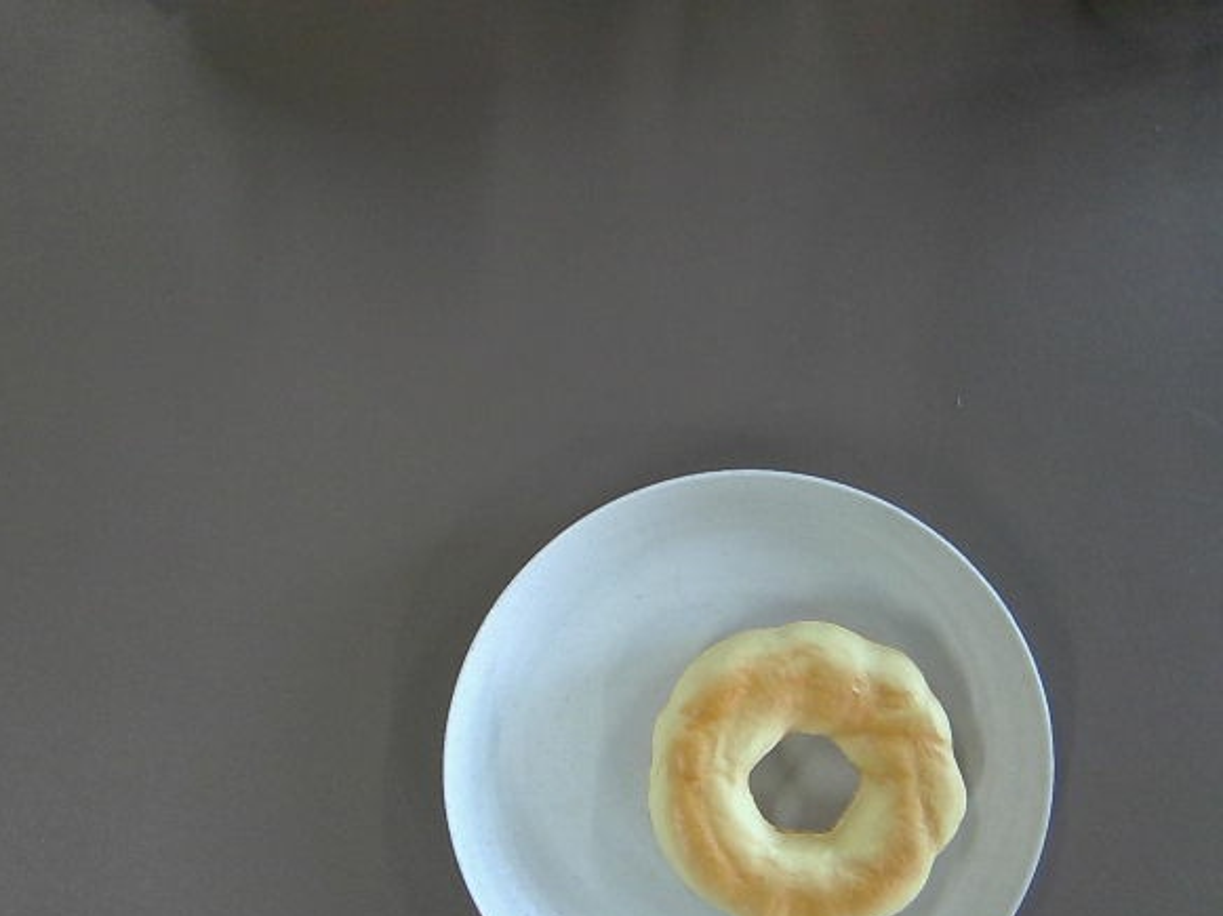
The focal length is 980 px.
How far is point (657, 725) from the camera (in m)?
0.312
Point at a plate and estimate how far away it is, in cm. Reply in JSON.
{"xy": [691, 559], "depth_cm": 32.5}
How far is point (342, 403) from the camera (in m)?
0.332
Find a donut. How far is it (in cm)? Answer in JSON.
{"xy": [763, 685], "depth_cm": 30.2}
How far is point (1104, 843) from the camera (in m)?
0.329
